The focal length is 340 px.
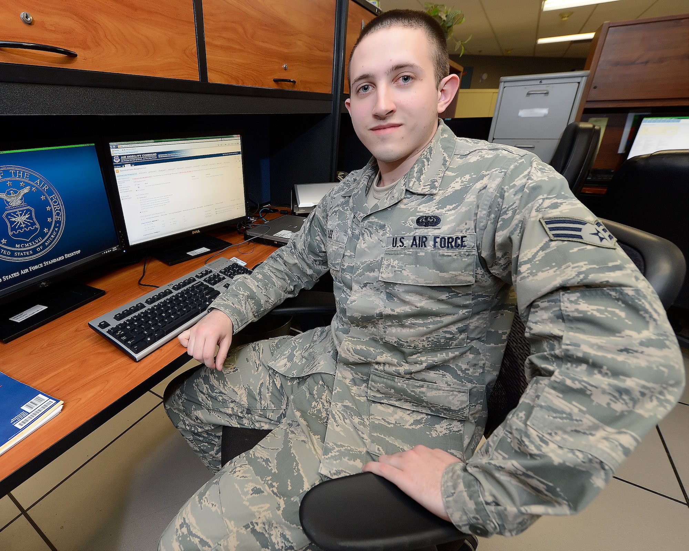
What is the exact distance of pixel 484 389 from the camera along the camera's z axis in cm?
74

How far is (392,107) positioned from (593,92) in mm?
2056

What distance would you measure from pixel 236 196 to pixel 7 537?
1.25m

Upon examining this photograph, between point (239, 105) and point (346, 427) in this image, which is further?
point (239, 105)

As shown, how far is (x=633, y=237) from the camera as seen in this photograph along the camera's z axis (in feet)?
1.86

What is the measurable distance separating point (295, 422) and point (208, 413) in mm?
259

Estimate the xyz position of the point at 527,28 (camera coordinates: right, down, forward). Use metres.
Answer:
(3.07, -4.14, 5.76)

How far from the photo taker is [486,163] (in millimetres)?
713

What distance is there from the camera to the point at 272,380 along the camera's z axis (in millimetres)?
917

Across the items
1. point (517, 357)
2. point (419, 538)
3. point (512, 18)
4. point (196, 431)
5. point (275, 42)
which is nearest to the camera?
point (419, 538)

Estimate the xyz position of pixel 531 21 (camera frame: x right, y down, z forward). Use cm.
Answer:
(294, -399, 541)

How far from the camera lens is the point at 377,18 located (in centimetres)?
77

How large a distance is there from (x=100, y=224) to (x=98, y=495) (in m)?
0.87

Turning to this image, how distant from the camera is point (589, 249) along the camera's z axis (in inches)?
20.1

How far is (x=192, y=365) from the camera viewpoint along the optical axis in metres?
1.66

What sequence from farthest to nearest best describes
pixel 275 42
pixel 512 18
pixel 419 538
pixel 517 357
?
1. pixel 512 18
2. pixel 275 42
3. pixel 517 357
4. pixel 419 538

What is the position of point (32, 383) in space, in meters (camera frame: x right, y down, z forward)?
(-0.59, 0.20, 0.65)

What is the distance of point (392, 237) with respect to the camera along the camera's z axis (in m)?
0.77

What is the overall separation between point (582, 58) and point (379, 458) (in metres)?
10.2

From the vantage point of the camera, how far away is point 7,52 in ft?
1.87

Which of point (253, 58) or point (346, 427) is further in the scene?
point (253, 58)

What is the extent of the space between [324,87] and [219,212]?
0.71 meters

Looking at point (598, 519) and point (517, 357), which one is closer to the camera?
point (517, 357)
